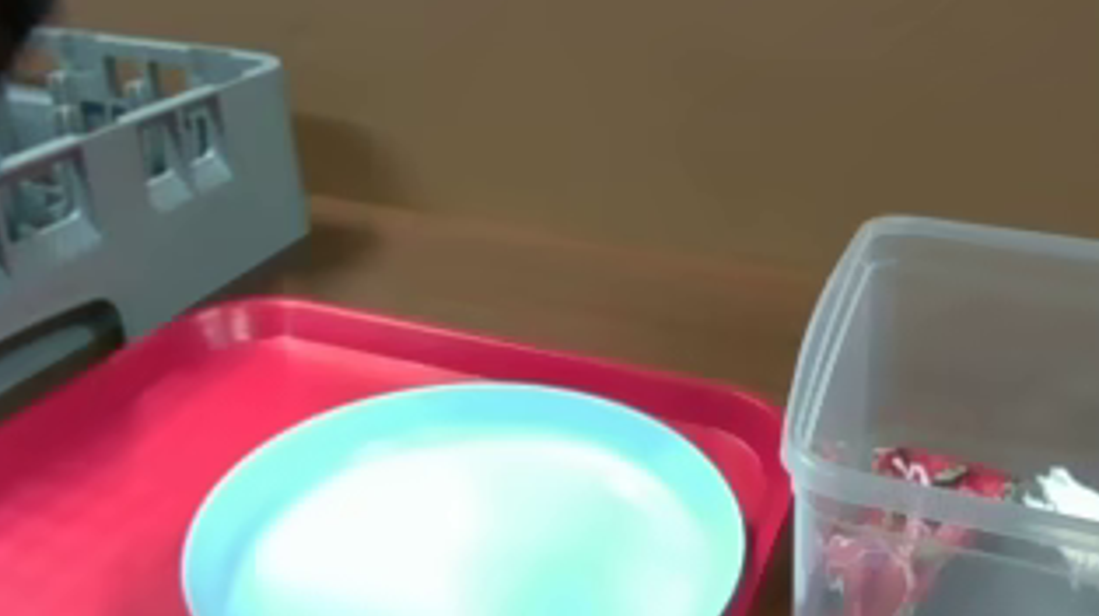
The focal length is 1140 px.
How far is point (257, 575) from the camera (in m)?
0.380
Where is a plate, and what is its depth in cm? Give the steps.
Pixel: (463, 554)
Edge pixels: (183, 568), (740, 568)
Span in pixels = 740 - 183 = 557 px
Physical span ~ 18.1 cm
Depth = focal length * physical span / span in pixels = 1140 * 18.1 / 557 = 37.0 cm
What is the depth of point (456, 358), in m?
0.512
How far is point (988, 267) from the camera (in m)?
0.407
